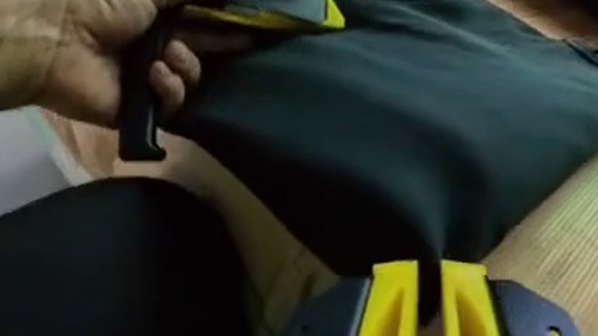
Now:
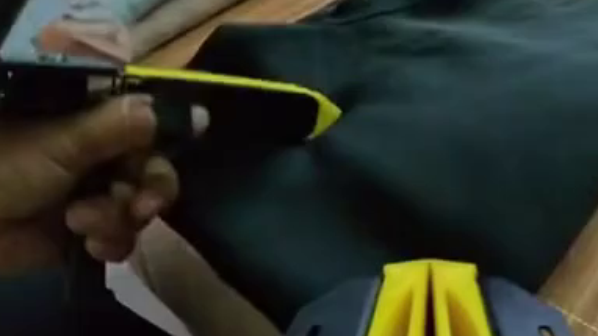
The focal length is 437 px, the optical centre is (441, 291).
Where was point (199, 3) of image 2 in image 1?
out of view
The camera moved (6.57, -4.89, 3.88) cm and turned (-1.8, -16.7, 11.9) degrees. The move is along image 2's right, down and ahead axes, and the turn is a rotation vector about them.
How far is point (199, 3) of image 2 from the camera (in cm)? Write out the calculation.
Match in image 1: out of view, so can't triangulate
Estimated depth ≈ 43.9 cm
